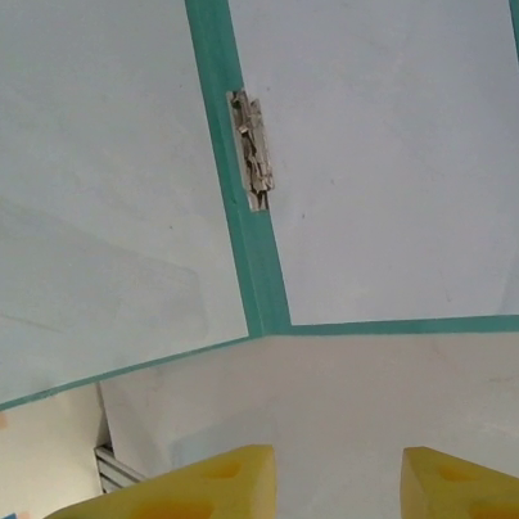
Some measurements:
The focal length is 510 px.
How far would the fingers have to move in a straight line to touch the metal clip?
34.8 cm
